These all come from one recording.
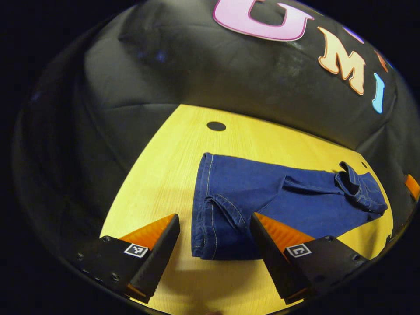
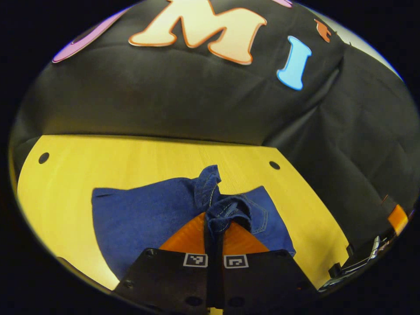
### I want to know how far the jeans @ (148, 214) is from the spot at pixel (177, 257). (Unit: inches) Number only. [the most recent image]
7.1

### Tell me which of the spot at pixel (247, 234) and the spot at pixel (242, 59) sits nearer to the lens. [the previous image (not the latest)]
spot at pixel (247, 234)

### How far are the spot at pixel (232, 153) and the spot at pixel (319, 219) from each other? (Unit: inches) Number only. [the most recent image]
17.4

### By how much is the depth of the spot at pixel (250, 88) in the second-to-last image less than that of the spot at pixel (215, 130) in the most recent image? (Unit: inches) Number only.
4.3

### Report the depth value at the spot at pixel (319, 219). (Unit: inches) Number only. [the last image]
13.1

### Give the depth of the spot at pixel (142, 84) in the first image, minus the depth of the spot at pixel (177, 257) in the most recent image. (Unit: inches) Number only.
12.7

